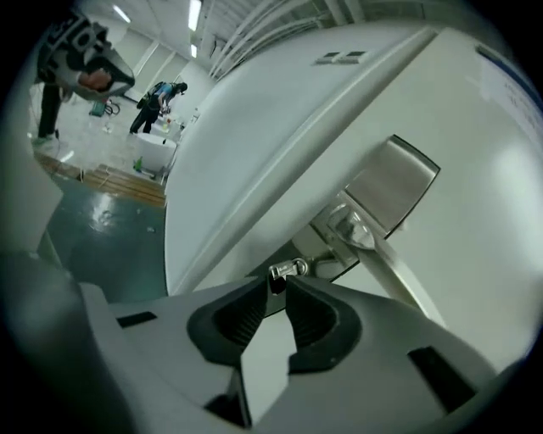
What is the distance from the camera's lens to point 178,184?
3.349 ft

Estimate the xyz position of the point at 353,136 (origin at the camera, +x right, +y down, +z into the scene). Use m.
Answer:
(0.120, -0.118, 0.156)

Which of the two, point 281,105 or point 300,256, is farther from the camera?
point 281,105

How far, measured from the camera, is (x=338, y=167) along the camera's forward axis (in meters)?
0.162

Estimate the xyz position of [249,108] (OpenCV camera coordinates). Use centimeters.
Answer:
(-11.4, -53.0, 52.5)

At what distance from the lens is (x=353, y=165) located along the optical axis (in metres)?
0.149

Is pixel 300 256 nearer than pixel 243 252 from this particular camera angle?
Yes

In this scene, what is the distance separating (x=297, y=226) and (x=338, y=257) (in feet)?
0.223

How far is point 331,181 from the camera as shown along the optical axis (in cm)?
16.4

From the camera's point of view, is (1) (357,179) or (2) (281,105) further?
(2) (281,105)

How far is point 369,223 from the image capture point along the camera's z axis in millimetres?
119

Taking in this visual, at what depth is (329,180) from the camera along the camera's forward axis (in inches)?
6.53

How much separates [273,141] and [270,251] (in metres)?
0.296

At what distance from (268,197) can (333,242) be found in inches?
6.52

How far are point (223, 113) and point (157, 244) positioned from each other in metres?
1.180

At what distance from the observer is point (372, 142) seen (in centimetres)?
13.6

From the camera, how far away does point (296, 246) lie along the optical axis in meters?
0.162

